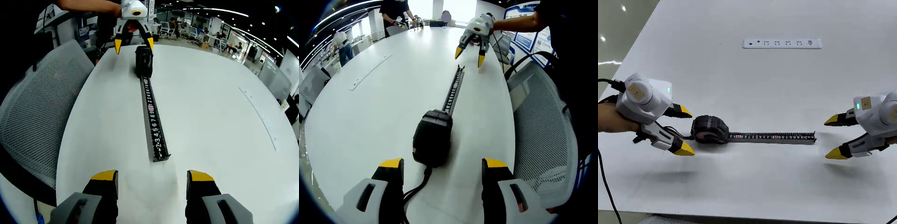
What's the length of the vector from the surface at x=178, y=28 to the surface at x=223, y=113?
approx 481.6cm
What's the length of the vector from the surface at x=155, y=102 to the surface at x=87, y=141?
approx 15.1cm
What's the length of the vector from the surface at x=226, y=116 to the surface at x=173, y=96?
approx 14.9cm
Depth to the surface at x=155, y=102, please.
Looks like 21.8cm.
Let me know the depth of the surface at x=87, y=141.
The camera is 17.0cm from the surface at x=87, y=141.
